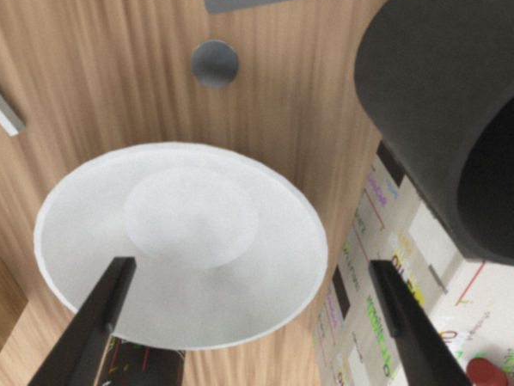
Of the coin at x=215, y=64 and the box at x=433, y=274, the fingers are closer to the box.
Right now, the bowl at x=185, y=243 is 0.099 metres from the gripper tips.
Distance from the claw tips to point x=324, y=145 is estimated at 0.086 metres.
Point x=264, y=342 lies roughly 0.185 metres from the fingertips.
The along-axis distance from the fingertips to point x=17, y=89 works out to 0.070 metres.
